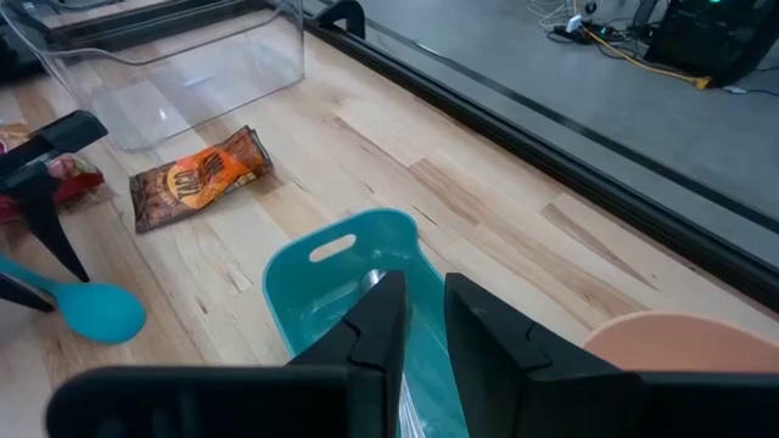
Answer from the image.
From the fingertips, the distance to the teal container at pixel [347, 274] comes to 7.1 inches.
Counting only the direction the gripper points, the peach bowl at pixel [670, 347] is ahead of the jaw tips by 2.9 inches.
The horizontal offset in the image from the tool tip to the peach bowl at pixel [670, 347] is 5.3 inches to the right.
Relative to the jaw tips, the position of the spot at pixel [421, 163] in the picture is higher.
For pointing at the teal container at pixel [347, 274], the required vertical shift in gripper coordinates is down.
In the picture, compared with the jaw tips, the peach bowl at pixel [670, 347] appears lower.
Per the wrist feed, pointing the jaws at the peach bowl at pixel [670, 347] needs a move down.
